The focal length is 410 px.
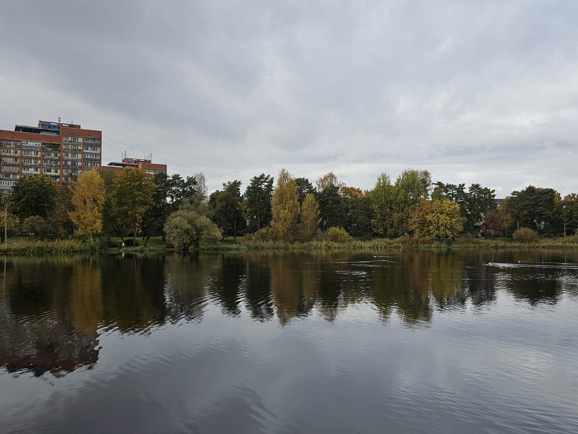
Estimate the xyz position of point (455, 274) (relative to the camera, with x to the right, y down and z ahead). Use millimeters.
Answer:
(12159, 4201, 29569)

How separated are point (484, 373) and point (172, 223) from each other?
50.9 meters

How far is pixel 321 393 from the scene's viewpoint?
28.4ft

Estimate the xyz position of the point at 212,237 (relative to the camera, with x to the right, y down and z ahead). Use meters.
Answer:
(-11.05, 3.07, 60.57)

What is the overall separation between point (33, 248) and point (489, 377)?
178ft

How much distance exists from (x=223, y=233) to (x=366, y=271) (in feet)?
164

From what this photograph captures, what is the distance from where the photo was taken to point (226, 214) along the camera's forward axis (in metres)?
73.6

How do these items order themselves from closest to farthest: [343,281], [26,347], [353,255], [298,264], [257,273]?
[26,347]
[343,281]
[257,273]
[298,264]
[353,255]

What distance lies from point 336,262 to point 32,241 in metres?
38.4

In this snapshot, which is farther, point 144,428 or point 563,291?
point 563,291

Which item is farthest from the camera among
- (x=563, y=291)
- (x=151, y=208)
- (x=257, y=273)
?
(x=151, y=208)

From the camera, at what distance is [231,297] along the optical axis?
793 inches

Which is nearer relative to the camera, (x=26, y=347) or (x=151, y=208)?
(x=26, y=347)

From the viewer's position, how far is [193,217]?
57180mm

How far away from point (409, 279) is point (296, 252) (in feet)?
109

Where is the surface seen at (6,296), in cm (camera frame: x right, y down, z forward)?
(-1314, 371, 1970)

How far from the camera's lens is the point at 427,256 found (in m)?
49.8

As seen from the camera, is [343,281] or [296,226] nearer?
[343,281]

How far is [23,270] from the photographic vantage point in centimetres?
3164

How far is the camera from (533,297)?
19.5 metres

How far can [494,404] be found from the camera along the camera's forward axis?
797cm

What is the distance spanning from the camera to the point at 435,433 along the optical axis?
7011 millimetres

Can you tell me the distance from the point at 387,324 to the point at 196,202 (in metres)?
54.2
